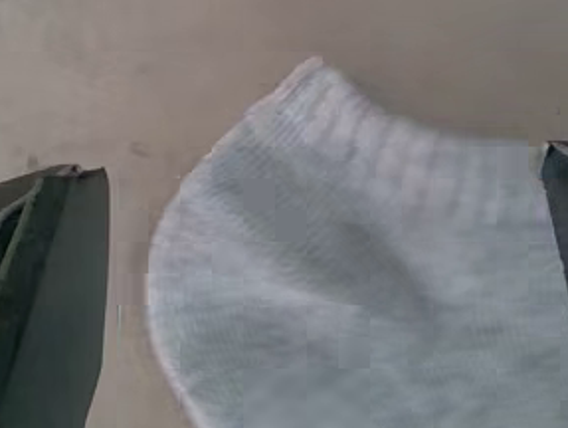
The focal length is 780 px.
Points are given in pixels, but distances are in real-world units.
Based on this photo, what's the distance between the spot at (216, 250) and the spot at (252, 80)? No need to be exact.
0.03 metres
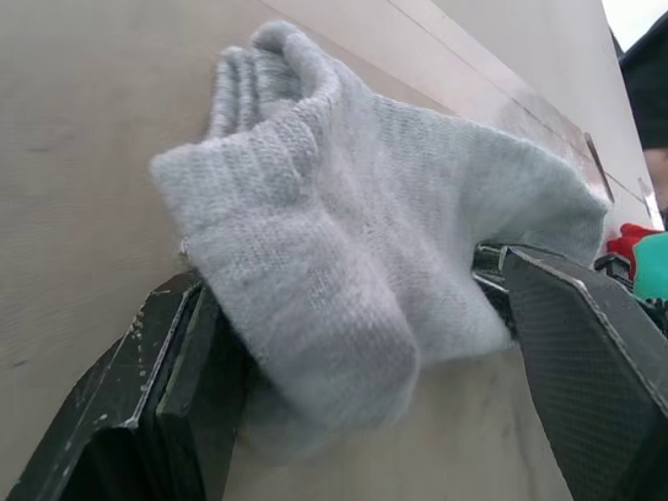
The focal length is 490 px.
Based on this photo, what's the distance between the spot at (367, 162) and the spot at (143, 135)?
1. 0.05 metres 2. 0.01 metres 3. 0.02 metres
1
